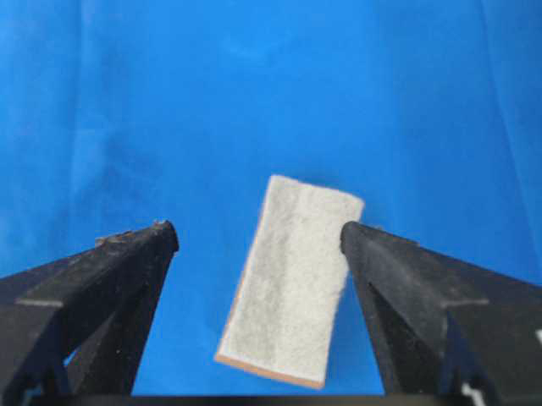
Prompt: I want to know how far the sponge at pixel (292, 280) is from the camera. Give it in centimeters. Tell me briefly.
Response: Maybe 30.1 cm.

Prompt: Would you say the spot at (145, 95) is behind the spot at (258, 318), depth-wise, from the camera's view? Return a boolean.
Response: True

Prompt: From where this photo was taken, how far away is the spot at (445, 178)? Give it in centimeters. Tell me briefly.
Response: Somewhere near 35.4 cm.

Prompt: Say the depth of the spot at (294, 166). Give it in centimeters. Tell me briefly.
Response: 35.6 cm, roughly.

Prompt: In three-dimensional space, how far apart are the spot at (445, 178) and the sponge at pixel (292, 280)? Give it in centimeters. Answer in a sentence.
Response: It comes to 12.8 cm.

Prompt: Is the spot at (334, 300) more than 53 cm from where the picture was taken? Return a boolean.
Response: False

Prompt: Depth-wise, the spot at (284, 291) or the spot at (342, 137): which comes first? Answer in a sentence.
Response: The spot at (284, 291) is closer.

